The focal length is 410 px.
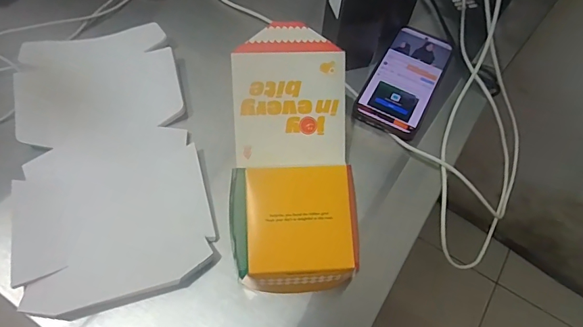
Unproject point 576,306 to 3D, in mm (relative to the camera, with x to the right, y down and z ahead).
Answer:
(916, 460, 1321)

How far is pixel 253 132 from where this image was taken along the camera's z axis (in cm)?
39.3

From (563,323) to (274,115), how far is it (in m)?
1.457

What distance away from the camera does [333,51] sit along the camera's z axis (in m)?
0.389

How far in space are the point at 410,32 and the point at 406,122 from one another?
0.479 ft

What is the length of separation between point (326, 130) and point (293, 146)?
0.035 metres

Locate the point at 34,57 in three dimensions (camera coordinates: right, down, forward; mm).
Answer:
(-302, -125, 484)

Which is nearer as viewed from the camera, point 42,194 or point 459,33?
point 42,194

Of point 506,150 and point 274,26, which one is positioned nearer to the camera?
point 274,26

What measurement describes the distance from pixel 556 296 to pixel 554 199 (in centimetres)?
58.3

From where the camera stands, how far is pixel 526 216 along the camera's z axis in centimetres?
109.7

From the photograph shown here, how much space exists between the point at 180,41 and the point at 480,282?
106.3cm

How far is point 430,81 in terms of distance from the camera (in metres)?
0.496

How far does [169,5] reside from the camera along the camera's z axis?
0.559 m

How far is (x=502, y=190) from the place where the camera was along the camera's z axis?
1.782 ft

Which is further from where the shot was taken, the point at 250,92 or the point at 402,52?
the point at 402,52

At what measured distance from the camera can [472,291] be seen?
1185 millimetres

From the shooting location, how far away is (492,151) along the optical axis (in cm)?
55.1

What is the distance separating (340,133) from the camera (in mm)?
402

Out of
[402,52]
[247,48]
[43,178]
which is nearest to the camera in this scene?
[247,48]

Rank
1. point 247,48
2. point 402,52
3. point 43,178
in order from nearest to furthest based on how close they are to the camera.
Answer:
point 247,48
point 43,178
point 402,52

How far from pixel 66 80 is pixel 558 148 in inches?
36.50

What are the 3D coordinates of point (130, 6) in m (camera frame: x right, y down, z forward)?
(-0.218, -0.213, 0.557)
